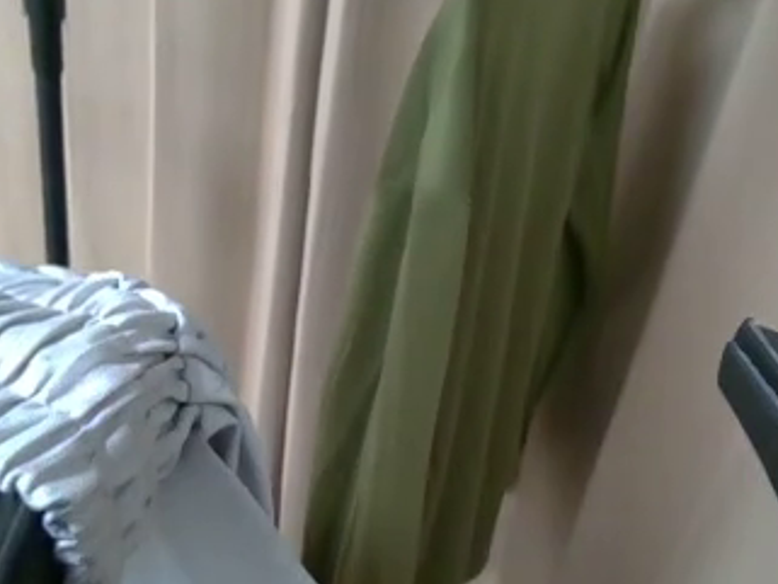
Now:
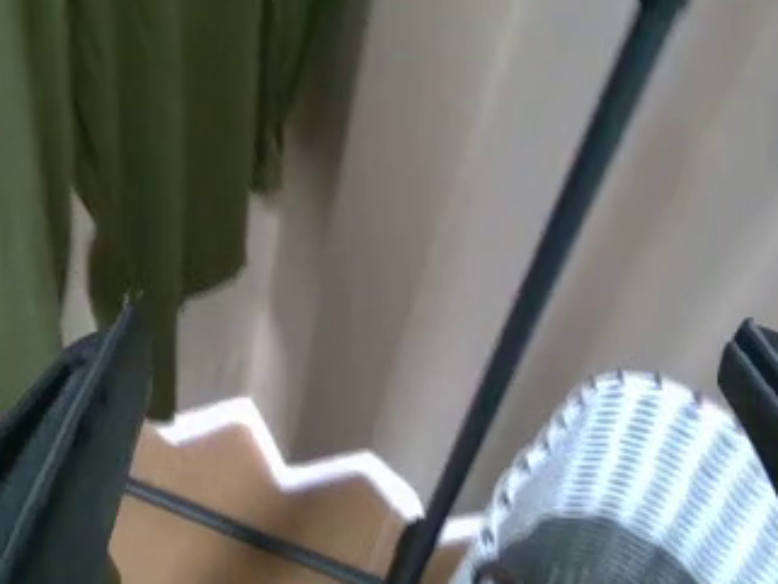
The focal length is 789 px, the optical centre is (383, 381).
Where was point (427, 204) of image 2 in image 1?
[672, 511]
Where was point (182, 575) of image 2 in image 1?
out of view
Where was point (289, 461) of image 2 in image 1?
out of view
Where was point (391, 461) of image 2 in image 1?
out of view
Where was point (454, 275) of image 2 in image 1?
[695, 580]
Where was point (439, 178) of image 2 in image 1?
[687, 488]
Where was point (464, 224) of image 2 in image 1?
[709, 534]
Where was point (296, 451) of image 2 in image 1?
out of view
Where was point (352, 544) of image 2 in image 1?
out of view
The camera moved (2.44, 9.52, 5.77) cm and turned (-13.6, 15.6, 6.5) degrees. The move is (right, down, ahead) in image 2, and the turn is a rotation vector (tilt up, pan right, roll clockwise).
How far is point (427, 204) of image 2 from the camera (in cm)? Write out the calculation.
Match in image 1: (672, 511)
Lens distortion: small
With the camera's turn undone = (672, 511) rotated by (13.6, -15.6, -6.5) degrees = (445, 300)
Parallax in y = 300 - 204 = 96 px
Pixels from centre = 300 - 381 = -81 px
Depth = (focal length * move down - pixels from centre * move ahead) / parallax = (789 * 9.52 - (-81) * 5.77) / 96 = (7511.28 - (-467.37)) / 96 = 7978.65 / 96 = 83.1 cm
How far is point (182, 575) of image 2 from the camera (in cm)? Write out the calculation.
Match in image 1: out of view, so can't triangulate
Depth by eye ~ 87.5 cm
